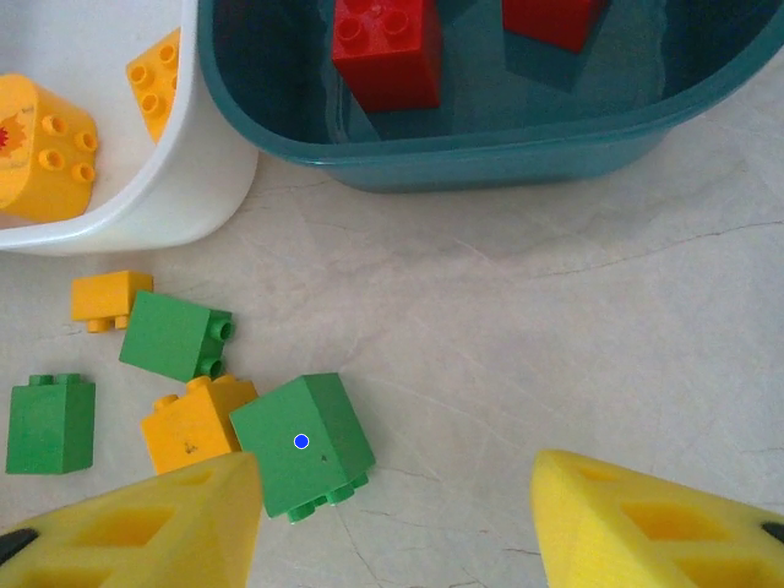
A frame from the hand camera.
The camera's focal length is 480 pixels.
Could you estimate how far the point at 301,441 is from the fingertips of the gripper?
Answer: Something like 7.4 centimeters.
